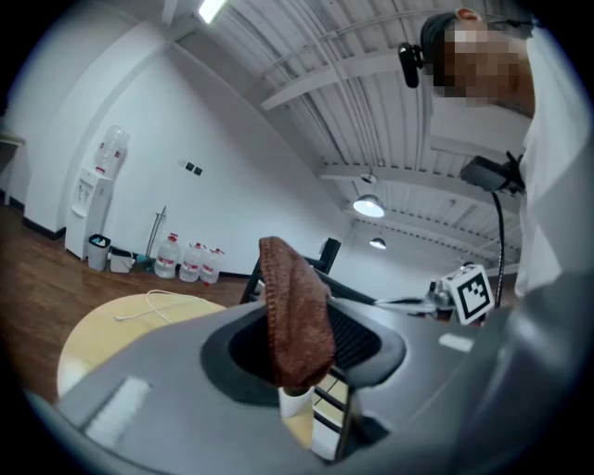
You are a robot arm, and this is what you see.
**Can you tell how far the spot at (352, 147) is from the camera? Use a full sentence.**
From where the picture was taken, the spot at (352, 147) is about 5.3 ft away.

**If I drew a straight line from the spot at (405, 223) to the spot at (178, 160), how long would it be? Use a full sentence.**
The spot at (405, 223) and the spot at (178, 160) are 12.2 ft apart.

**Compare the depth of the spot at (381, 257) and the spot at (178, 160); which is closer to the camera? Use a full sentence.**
Between the spot at (178, 160) and the spot at (381, 257), the nearer to the camera turns out to be the spot at (178, 160).

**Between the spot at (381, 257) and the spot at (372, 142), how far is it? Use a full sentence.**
Measured point to point, the spot at (372, 142) and the spot at (381, 257) are 9.4 ft apart.

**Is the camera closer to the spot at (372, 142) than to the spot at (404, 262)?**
Yes.

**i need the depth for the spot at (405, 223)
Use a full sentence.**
The spot at (405, 223) has a depth from the camera of 7.9 ft.

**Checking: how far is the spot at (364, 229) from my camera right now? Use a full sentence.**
The distance from the camera to the spot at (364, 229) comes out to 12.2 ft.

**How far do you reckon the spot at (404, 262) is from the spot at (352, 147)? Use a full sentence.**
The actual distance between the spot at (404, 262) and the spot at (352, 147) is close to 9.8 ft.

